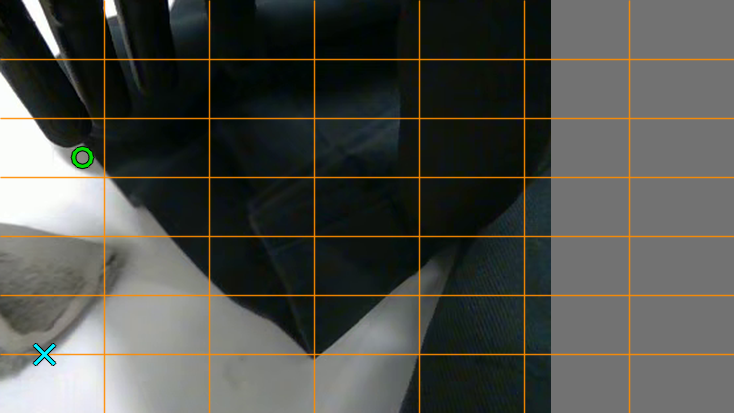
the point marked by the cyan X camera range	16 cm
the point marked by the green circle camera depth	24 cm
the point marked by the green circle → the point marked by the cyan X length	11 cm
